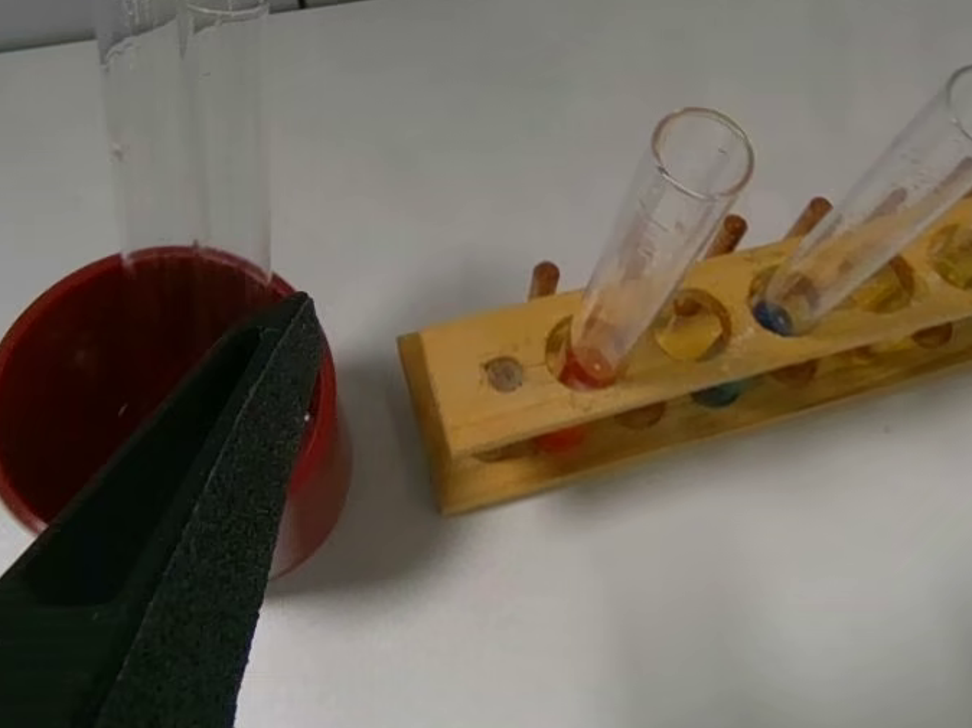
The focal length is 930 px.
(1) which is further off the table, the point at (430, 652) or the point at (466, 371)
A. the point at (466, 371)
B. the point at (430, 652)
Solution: A
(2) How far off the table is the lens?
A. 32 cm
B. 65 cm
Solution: A
